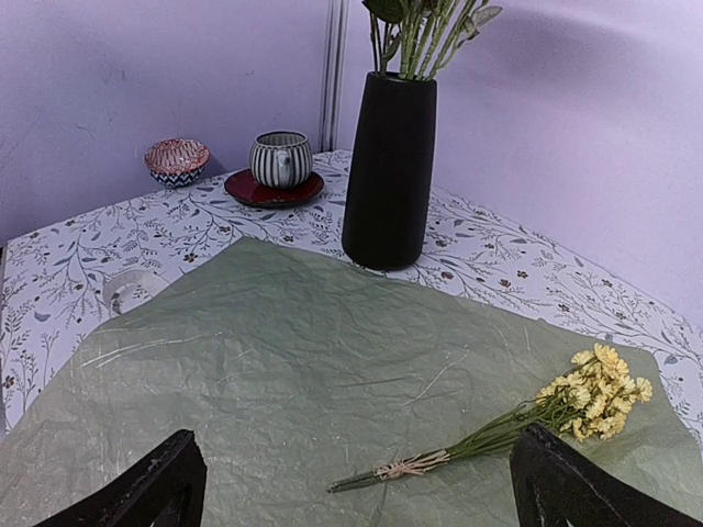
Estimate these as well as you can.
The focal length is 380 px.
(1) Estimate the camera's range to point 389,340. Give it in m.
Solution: Roughly 0.335 m.
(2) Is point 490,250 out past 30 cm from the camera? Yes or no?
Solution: yes
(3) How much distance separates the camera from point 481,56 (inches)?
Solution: 20.3 in.
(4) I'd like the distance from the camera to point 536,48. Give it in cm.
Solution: The depth is 44.6 cm.
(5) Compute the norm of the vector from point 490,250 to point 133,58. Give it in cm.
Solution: 63.9 cm
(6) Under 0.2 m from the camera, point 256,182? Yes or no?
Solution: no
